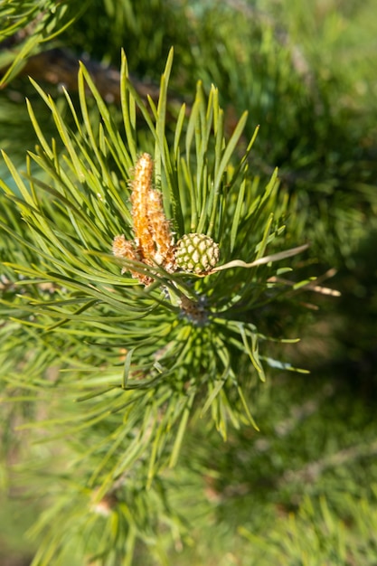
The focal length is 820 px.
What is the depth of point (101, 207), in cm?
27.2
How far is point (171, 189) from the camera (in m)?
0.27
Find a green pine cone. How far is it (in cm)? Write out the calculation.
Location: (196, 253)
Endpoints: (175, 249), (218, 258)
Apparent size = √((218 − 175)² + (258 − 249)²) = 44 px
Physical size ≈ 1.4 cm
Distance from the camera = focal length × physical size ÷ apparent size = 820 × 1.4 ÷ 44 = 26.1 cm
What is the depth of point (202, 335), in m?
0.31
